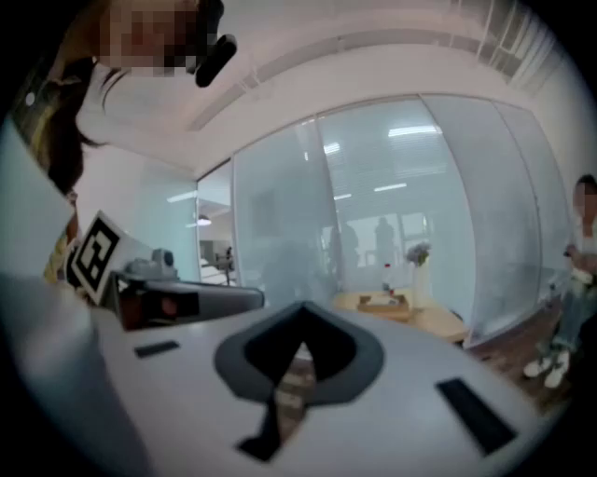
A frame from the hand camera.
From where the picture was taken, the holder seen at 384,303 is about 529 mm away.
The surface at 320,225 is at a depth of 1097 mm.
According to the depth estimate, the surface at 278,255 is 1236 mm from the camera.
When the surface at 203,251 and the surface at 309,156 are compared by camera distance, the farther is the surface at 203,251.
